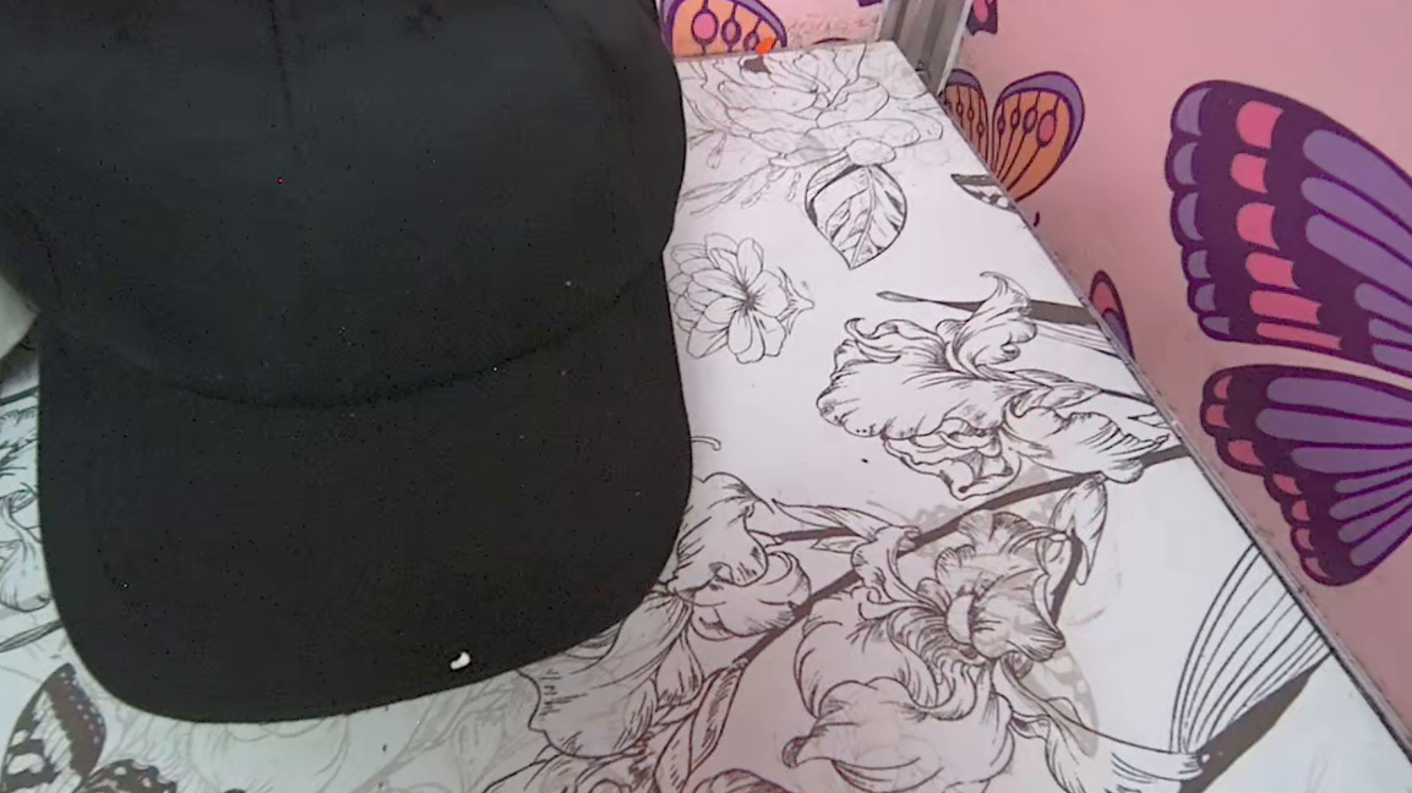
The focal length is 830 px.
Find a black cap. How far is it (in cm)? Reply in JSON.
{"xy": [300, 105], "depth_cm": 18.2}
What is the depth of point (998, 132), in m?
0.45
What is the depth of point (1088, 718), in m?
0.24
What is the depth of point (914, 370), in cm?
31.0
